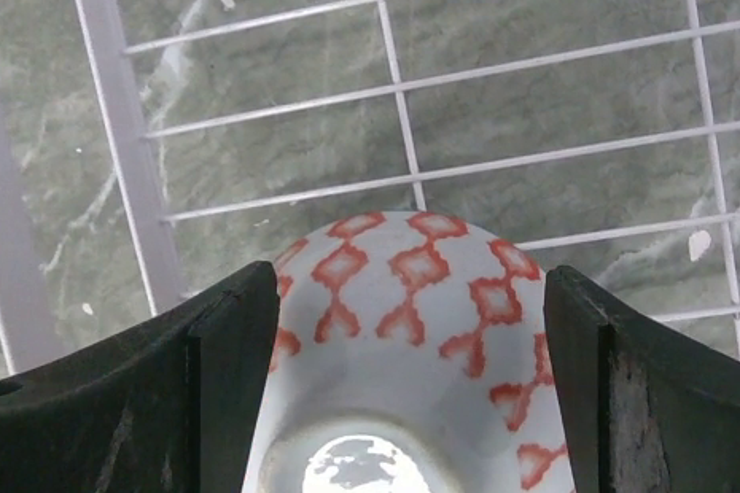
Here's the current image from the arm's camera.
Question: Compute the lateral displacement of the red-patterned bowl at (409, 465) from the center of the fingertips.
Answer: 0.2 cm to the left to line up with the red-patterned bowl.

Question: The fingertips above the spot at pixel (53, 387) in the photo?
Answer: Yes.

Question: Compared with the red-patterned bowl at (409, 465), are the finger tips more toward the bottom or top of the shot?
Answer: The finger tips are closer to the top edge than the red-patterned bowl at (409, 465).

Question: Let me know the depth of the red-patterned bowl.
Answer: The red-patterned bowl sits about 13.5 cm away.

